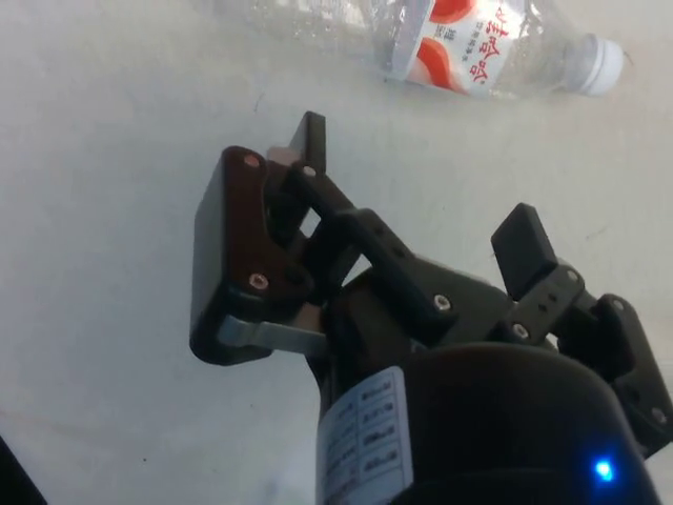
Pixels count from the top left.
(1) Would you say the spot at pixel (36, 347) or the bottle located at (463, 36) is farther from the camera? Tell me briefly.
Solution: Probably the spot at pixel (36, 347).
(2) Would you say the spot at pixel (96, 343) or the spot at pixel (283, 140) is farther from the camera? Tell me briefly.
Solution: Probably the spot at pixel (96, 343).
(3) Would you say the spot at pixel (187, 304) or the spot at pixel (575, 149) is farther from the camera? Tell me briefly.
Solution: Probably the spot at pixel (187, 304).
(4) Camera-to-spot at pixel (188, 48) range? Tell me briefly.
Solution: Somewhere near 38.8 centimeters.
